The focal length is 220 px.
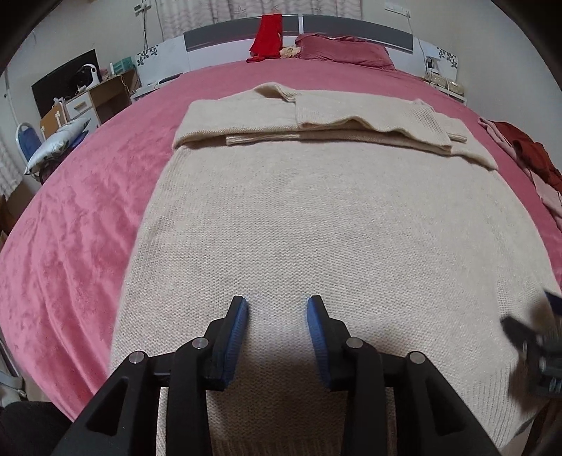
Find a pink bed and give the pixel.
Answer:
(77, 224)

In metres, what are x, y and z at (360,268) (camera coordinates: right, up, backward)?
(0.051, -0.016, -0.123)

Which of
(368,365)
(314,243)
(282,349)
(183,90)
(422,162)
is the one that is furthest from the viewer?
(183,90)

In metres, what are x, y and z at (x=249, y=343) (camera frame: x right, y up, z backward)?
(-0.014, -0.052, -0.102)

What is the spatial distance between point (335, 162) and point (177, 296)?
0.17 meters

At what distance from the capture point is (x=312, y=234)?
14.0cm

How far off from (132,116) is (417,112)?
2.222 ft

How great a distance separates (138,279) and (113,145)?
35.9 centimetres

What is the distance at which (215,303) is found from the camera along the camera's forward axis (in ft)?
0.38

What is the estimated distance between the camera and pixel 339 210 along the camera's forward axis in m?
0.15

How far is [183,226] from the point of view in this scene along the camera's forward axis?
149 millimetres

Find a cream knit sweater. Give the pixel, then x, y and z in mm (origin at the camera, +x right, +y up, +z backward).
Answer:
(316, 224), at (27, 12, -144)

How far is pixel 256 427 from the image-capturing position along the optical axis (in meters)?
0.07

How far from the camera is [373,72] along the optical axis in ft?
2.20

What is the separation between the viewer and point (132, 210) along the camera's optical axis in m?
0.17

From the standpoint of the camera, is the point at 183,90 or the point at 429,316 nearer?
the point at 429,316

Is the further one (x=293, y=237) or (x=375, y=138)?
(x=375, y=138)

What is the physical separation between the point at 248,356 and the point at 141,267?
0.10 metres

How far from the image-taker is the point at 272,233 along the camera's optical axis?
0.14m
